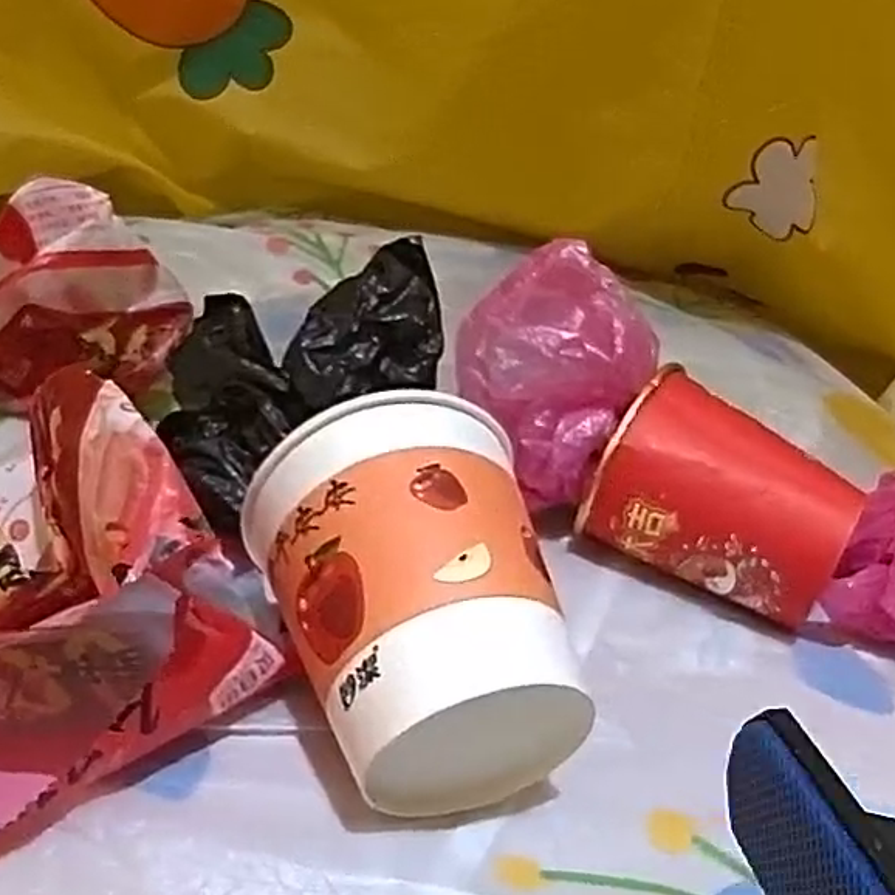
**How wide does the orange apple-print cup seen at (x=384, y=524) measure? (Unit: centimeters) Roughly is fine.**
approximately 6 cm

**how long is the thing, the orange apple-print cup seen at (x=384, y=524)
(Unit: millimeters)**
approximately 97 mm

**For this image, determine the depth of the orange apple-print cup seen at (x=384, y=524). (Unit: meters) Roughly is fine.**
approximately 0.20 m

